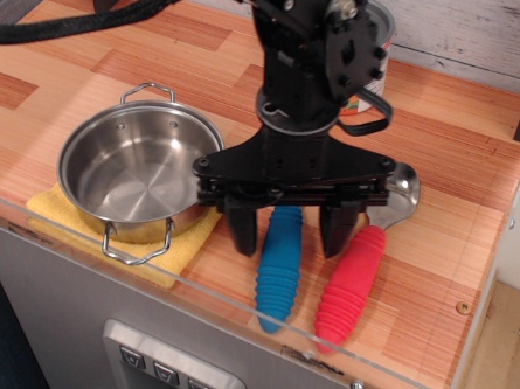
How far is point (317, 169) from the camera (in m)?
0.350
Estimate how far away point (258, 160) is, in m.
0.366
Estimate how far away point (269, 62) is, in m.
0.313
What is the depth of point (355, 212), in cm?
36.9
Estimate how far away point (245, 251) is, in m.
0.397
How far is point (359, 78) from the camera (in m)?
0.314
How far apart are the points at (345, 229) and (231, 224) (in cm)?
6.1
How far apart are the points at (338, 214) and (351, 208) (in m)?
0.008
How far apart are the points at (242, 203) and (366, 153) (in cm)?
6.9
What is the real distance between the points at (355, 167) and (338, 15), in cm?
11.4
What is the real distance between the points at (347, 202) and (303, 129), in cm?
6.6
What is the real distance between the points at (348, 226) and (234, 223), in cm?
6.1
